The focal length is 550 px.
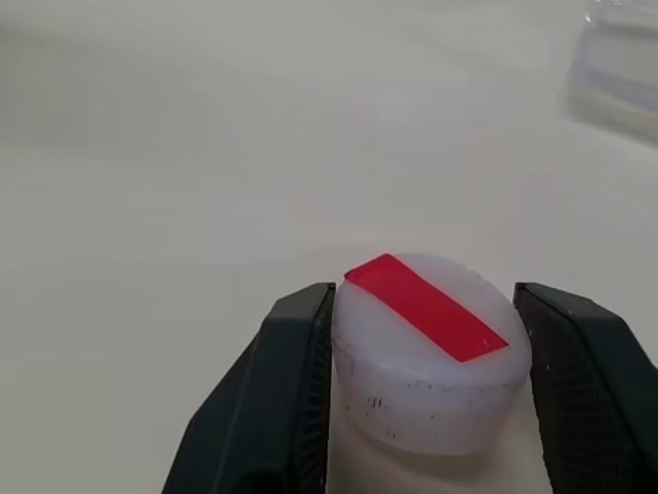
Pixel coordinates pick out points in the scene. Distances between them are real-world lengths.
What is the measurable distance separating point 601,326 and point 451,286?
0.029 m

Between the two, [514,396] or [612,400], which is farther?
[514,396]

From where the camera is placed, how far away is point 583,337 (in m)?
0.071

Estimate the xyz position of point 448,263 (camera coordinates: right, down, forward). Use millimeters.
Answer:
(23, 3, 102)

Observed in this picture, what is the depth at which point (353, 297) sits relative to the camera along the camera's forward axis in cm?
9.6

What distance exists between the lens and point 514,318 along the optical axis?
3.56 inches

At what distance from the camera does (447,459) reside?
0.318ft

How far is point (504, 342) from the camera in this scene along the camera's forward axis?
0.282 ft

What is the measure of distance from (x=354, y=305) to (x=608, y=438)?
1.75 inches

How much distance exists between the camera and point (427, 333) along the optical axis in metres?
0.087

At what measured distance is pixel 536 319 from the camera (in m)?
0.088

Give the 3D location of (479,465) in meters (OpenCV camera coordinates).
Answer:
(0.027, 0.039, 0.096)

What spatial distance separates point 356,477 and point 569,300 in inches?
1.87

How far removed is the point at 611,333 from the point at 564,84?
5.59 inches

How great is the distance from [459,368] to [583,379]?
1.8 cm

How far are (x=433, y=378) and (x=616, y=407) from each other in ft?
0.086

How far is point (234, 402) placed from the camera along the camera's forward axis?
68 mm

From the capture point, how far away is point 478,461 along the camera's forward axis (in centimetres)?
9.6

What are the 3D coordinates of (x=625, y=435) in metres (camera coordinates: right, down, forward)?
(0.034, 0.021, 0.059)
